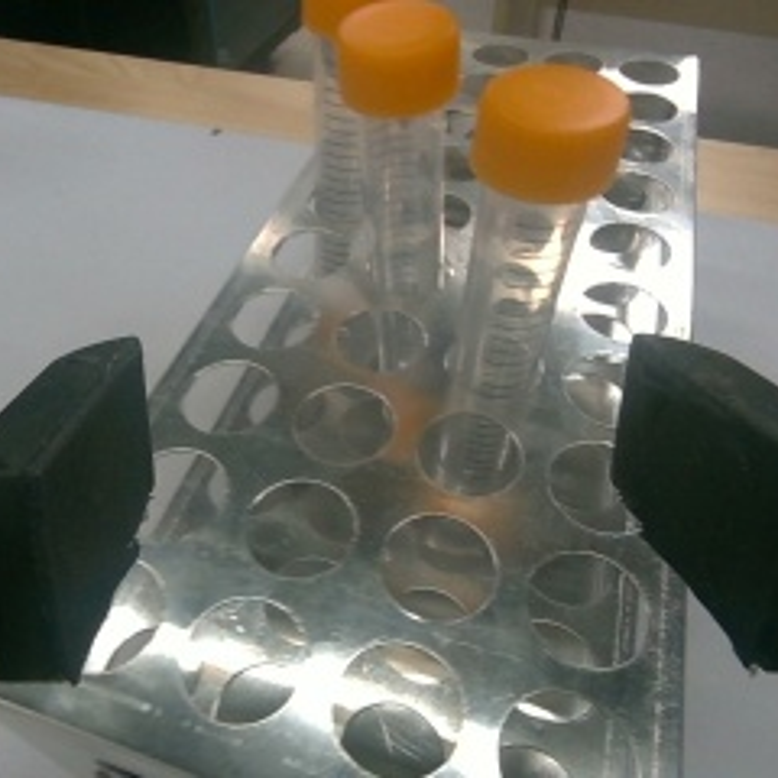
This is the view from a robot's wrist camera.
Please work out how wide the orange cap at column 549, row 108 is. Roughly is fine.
20 millimeters.
